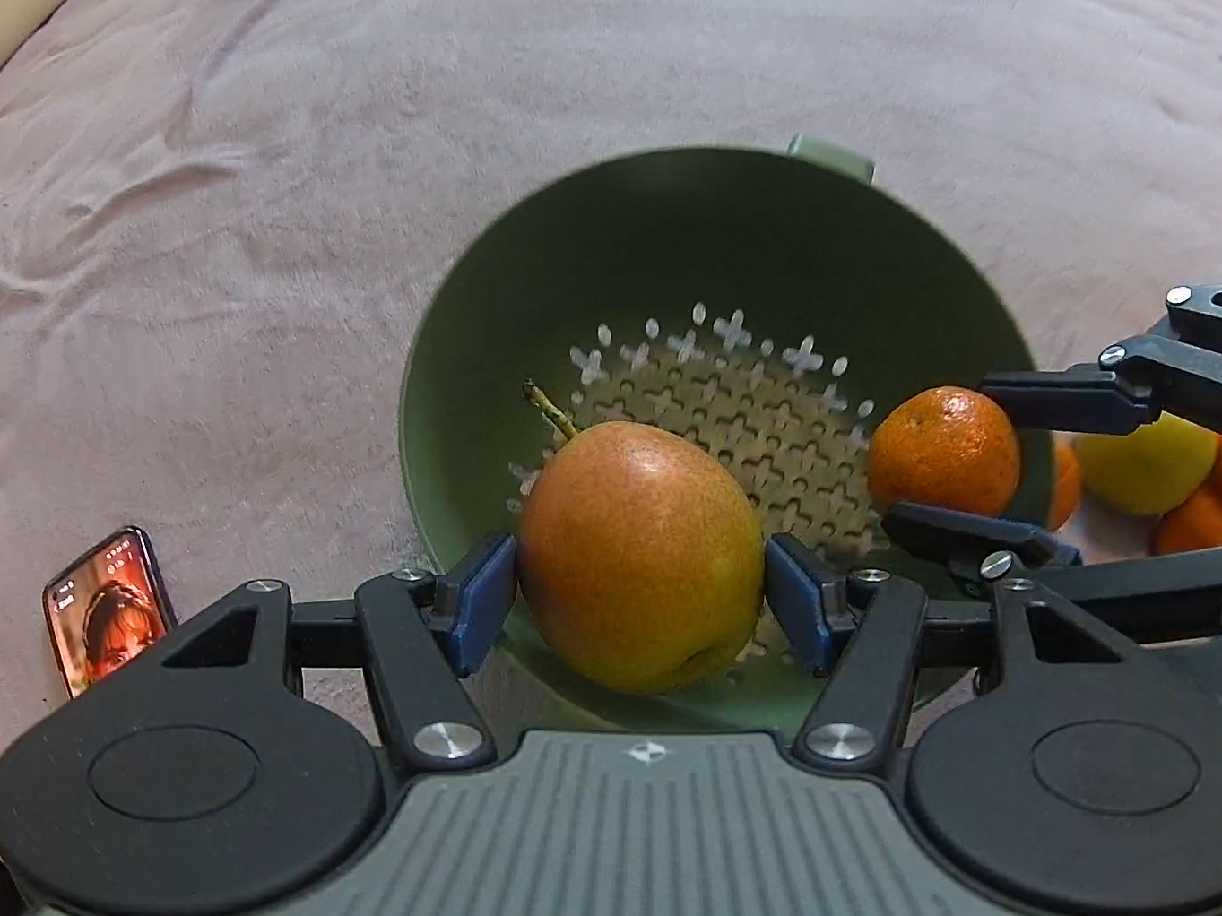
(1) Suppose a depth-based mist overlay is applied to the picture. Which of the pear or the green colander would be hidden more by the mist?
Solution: The green colander.
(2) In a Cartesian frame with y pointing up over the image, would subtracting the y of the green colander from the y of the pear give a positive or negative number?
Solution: Negative.
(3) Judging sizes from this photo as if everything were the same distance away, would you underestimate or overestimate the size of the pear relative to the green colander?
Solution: Overestimate.
